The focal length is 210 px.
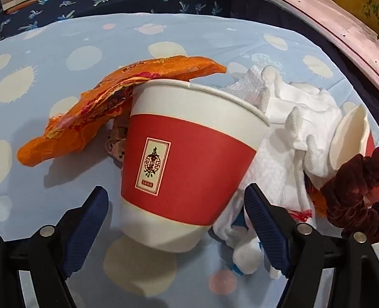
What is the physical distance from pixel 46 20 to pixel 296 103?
0.47 m

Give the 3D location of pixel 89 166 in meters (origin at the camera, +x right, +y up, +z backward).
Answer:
(-0.076, -0.011, -0.151)

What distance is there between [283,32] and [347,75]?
0.30 metres

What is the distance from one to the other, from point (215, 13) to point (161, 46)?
540 millimetres

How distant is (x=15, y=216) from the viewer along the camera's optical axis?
0.12 meters

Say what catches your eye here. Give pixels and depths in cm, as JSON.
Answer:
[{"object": "upright cup", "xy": [188, 160], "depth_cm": 10.3}]

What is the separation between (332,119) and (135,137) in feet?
0.55

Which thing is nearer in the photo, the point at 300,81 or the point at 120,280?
the point at 120,280

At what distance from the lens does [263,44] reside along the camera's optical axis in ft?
0.94

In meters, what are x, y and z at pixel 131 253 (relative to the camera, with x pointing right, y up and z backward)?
(-0.037, -0.068, -0.127)

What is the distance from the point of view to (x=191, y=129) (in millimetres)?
104

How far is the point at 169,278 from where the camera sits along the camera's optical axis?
0.12 metres

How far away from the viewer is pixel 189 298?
11.8cm

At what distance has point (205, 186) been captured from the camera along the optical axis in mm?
105

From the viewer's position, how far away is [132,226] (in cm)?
10.6

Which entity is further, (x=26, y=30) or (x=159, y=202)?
(x=26, y=30)

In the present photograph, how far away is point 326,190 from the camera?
0.398 feet

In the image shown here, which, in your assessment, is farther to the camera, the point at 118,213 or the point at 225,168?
the point at 118,213
